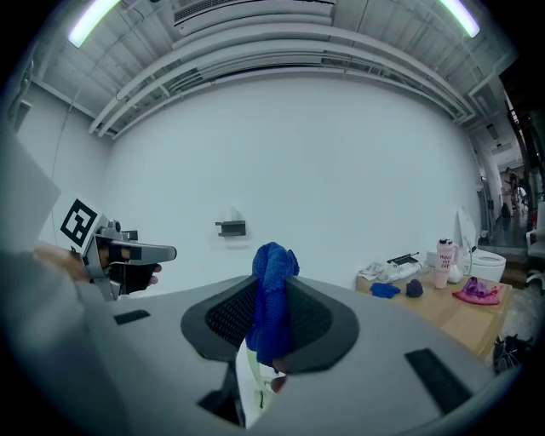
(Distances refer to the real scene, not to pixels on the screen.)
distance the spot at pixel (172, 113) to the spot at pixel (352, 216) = 1965 mm
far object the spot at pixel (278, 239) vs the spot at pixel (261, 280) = The spot at pixel (278, 239)
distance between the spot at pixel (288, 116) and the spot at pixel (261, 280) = 1103 mm
